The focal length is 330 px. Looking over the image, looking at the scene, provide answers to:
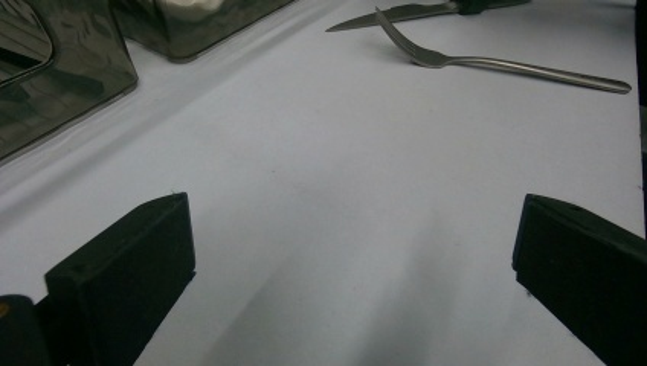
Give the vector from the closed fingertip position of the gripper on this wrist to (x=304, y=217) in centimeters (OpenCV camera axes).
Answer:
(-1.8, 0.8, 3.3)

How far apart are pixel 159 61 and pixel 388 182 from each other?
0.526 ft

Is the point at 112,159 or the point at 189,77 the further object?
the point at 189,77

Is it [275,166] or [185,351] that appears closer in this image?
[185,351]

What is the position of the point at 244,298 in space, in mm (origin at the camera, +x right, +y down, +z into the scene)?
(-29, 43, 122)

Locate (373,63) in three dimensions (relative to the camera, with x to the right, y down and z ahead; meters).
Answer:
(0.034, -0.083, 0.228)

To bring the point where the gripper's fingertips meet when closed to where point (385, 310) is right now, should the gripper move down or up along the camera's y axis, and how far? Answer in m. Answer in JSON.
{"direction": "down", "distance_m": 0.041}

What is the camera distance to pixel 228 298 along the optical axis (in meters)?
0.122

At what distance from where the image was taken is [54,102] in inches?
6.04

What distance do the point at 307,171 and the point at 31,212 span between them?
0.117 meters

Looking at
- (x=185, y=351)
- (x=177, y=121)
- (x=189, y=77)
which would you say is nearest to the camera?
(x=185, y=351)

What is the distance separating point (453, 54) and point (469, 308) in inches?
7.55

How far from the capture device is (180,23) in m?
0.192

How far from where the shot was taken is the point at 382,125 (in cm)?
18.9

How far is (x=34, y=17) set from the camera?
0.435 feet

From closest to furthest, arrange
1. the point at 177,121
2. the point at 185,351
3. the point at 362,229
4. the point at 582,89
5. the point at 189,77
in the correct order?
the point at 185,351, the point at 362,229, the point at 177,121, the point at 189,77, the point at 582,89

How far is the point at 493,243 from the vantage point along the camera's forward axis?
14.7cm

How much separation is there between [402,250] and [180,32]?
0.576ft

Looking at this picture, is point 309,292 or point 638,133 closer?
point 309,292

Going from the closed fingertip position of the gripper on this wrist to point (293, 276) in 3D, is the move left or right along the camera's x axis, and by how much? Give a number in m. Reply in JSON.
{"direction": "left", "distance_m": 0.021}

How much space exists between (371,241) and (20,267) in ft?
0.440

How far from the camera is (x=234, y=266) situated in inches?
5.11

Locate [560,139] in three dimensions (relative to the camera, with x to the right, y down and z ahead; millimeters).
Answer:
(142, -26, 196)

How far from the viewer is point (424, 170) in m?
0.171

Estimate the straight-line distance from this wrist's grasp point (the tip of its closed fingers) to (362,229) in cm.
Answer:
3.5

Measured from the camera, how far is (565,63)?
9.99 inches

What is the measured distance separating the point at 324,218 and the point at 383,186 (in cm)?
3.5
